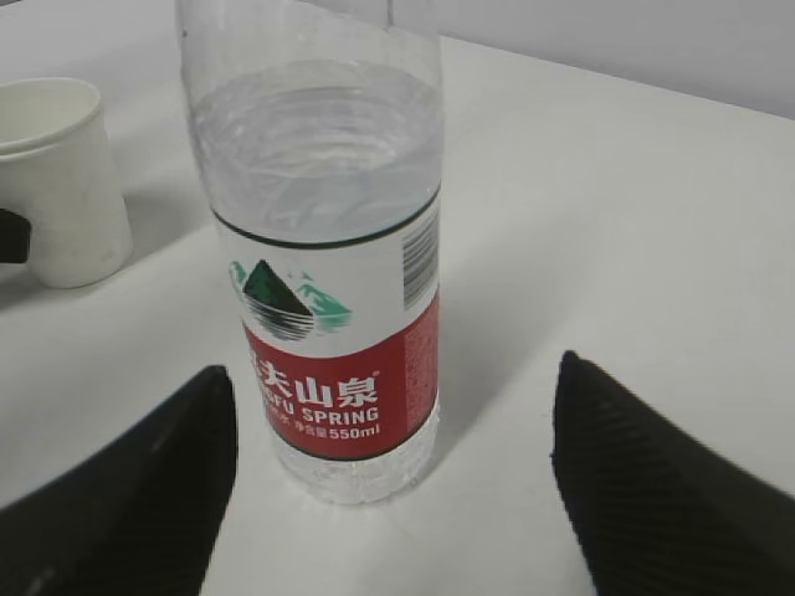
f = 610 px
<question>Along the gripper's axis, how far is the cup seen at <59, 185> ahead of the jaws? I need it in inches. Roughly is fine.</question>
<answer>Roughly 7 inches ahead of the tips.</answer>
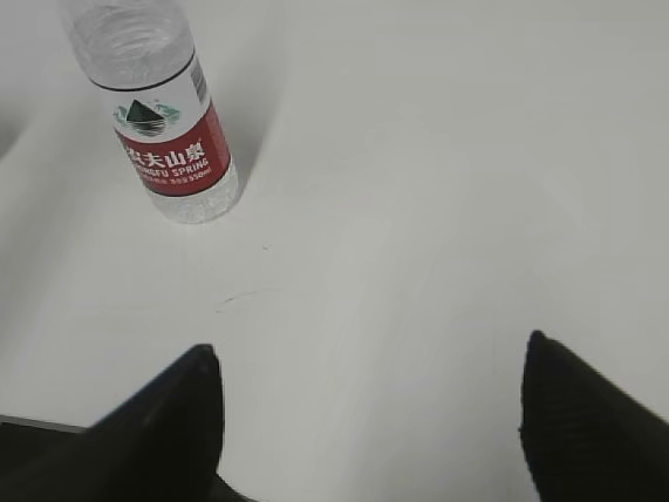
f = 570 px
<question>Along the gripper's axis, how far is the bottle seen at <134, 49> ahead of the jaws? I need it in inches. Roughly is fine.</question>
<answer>Roughly 9 inches ahead of the tips.</answer>
